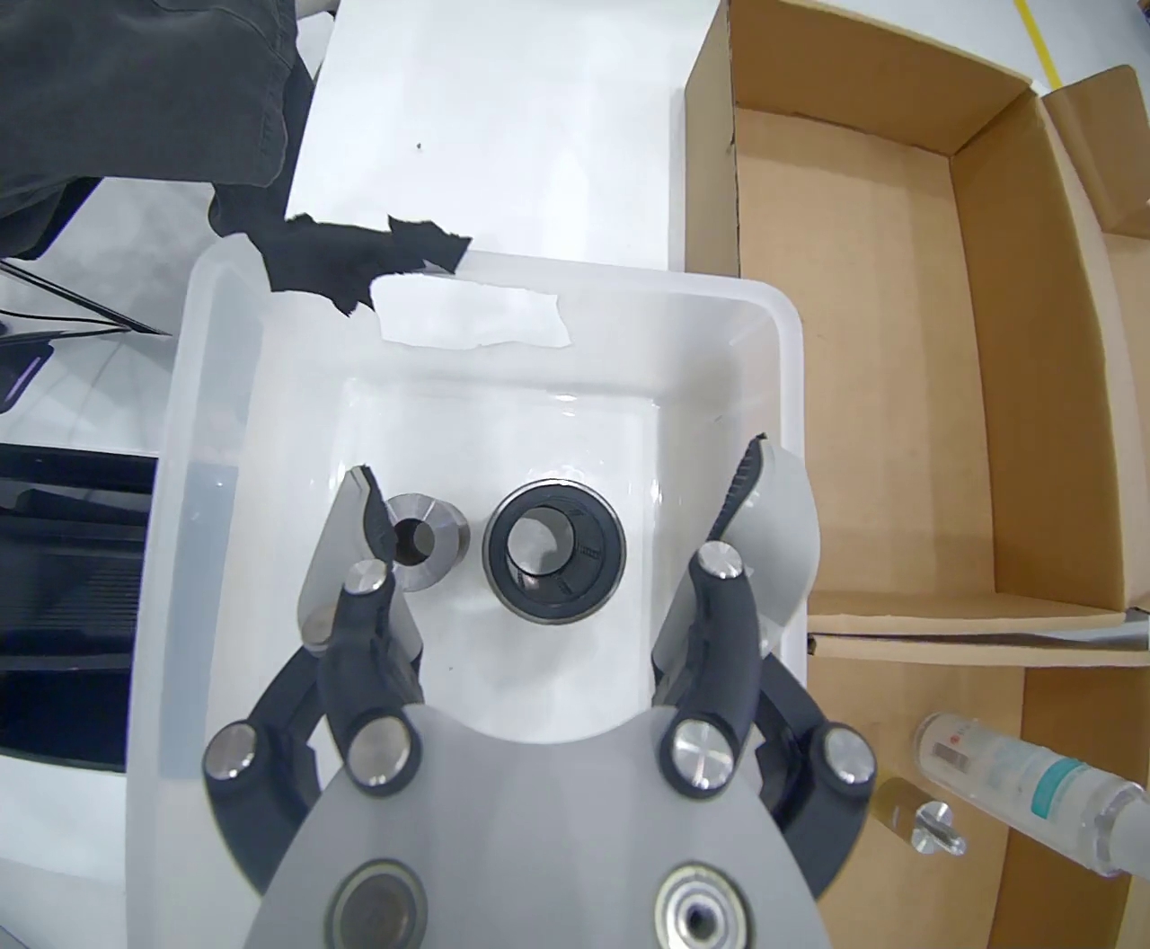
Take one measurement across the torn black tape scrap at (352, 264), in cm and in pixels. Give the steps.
Real size ≈ 6.1 cm
Opposite edges: (265, 263), (457, 267)
Size in the image = sqrt((457 - 265)^2 + (267 - 263)^2) = 192 px
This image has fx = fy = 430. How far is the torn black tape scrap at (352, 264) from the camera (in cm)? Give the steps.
Depth = focal length * real size / size in the image = 430 * 6.1 / 192 = 13.7 cm
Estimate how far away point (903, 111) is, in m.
0.255
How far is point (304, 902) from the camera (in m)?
0.043
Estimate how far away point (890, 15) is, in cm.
33.2
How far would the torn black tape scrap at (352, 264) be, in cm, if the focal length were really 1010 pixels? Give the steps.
Depth = focal length * real size / size in the image = 1010 * 6.1 / 192 = 32.1 cm
